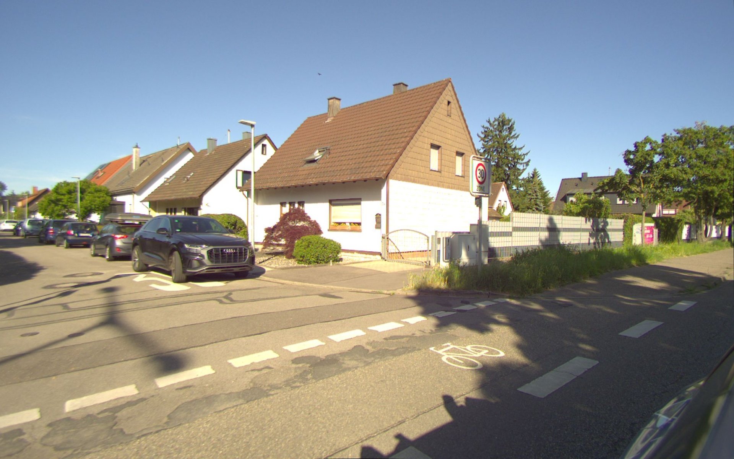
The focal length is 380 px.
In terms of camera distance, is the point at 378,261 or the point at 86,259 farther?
the point at 86,259

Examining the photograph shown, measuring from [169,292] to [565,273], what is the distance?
32.6ft

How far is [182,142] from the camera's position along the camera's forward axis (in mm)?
39740

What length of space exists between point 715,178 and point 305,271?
30643 millimetres

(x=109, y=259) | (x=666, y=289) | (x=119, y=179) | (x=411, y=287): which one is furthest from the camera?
(x=119, y=179)

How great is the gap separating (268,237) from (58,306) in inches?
337

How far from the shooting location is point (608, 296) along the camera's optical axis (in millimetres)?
8592

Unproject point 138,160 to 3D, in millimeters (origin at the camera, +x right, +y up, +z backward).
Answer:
(-25596, 7096, -43433)

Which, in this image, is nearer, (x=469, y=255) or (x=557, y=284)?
(x=557, y=284)

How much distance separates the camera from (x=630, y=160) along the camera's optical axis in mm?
19174

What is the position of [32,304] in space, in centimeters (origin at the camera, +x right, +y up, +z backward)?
(-625, -144, -719)

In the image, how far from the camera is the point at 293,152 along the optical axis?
21.1 metres

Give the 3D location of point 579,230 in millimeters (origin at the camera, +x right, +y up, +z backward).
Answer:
(11717, -287, -20467)

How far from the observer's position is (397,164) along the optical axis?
14739mm

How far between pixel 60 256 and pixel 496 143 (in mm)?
67298

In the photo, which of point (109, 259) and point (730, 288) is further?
point (109, 259)

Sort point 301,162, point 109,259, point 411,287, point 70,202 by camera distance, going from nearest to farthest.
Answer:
1. point 411,287
2. point 109,259
3. point 301,162
4. point 70,202

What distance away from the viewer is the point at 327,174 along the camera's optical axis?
16.6 meters

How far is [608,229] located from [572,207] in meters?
2.63

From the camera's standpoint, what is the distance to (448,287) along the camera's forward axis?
887cm

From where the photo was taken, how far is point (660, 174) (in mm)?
18209

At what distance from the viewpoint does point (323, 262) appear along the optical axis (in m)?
13.3

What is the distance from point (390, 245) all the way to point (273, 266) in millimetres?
4651
